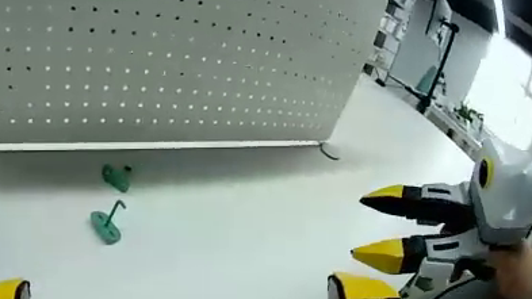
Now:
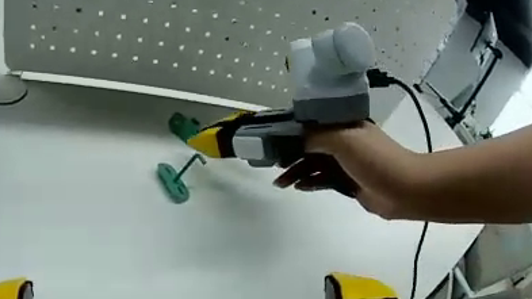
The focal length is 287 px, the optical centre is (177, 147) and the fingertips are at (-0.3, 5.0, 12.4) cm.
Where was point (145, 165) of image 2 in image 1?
[81, 215]
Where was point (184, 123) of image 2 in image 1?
[113, 173]
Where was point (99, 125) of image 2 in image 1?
[43, 184]
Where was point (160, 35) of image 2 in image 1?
[84, 97]
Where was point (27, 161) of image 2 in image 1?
out of view
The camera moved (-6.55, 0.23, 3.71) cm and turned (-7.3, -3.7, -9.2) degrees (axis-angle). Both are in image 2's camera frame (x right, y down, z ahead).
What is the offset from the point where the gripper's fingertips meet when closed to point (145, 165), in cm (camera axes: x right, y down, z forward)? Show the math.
Same point in image 1: (81, 215)
Lens distortion: too large to triangulate
Depth ≈ 29.4 cm
Right of the camera = (x − centre x) × depth / focal length = (145 − 177) × 29.4 / 287 = -3.3 cm
Down from the camera = (y − centre y) × depth / focal length = (165 − 147) × 29.4 / 287 = 1.8 cm
Offset = (right, down, depth) − fingertips = (-3.3, 1.8, 29.4) − (-0.3, 5.0, 12.4) = (-3.0, -3.2, 17.0) cm
Between the fingers? no
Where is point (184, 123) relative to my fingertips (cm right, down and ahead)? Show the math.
Same point in image 1: (113, 173)
Lens distortion: small
Without the rotation = (113, 173) rotated by (7.3, 3.7, 9.2) degrees = (132, 127)
Parallax in x = 132 − 184 = -52 px
Pixels from centre = 132 − 177 = -45 px
Depth = (focal length × move right − pixels from centre × move ahead) / parallax = (287 × (-6.55) − (-45) × 3.71) / (-52) = (-1879.85 − (-166.95)) / (-52) = -1712.9 / (-52) = 32.9 cm
Right of the camera = (x − centre x) × depth / focal length = (184 − 177) × 32.9 / 287 = 0.8 cm
Down from the camera = (y − centre y) × depth / focal length = (123 − 147) × 32.9 / 287 = -2.8 cm
Offset = (right, down, depth) − fingertips = (0.8, -2.8, 32.9) − (-0.3, 5.0, 12.4) = (1.1, -7.8, 20.5) cm
Between the fingers? no
